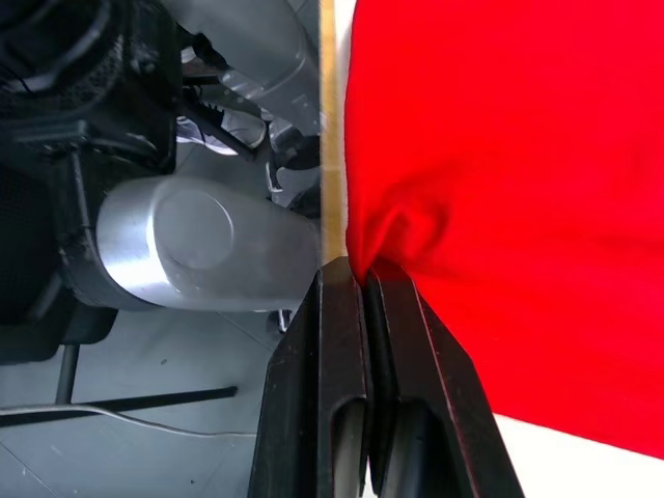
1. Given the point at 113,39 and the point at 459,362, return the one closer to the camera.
The point at 459,362
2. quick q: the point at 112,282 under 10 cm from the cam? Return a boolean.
False
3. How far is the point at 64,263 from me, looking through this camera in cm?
~25.9 cm
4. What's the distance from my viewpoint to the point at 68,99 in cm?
~22.9 cm
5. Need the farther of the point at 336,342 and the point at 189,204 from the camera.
The point at 189,204
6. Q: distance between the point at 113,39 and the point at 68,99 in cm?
~4.3 cm
